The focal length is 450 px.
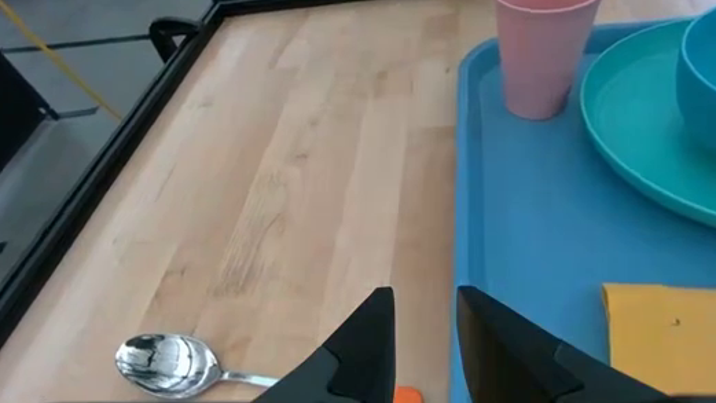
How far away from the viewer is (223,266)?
0.379 meters

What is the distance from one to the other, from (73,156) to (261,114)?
2276 millimetres

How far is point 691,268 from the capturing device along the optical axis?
28.7 cm

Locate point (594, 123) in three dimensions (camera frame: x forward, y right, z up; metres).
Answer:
(0.372, 0.202, 0.067)

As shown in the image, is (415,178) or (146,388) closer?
(146,388)

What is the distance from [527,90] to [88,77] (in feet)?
10.071

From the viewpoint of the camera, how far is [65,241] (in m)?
0.430

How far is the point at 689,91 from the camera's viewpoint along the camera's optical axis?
302mm

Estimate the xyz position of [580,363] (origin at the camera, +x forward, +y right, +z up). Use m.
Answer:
(0.064, 0.034, -0.025)

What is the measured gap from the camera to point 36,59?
328.7 cm

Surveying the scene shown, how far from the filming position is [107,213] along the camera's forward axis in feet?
1.495

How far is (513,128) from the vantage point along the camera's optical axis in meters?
0.418

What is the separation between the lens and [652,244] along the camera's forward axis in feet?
1.003

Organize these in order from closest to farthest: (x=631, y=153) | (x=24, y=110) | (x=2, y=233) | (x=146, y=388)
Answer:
(x=146, y=388) → (x=631, y=153) → (x=2, y=233) → (x=24, y=110)

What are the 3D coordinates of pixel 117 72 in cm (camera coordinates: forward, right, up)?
(279.0, -145.0, 77.8)

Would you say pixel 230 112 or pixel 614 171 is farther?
pixel 230 112

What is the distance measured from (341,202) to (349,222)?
0.083ft

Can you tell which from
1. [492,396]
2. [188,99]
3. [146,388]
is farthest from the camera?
[188,99]

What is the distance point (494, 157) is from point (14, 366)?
42.8cm

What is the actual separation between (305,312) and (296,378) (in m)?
0.275

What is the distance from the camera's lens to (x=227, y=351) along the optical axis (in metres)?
0.323

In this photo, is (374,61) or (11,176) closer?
(374,61)

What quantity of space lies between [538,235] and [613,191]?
2.97 inches
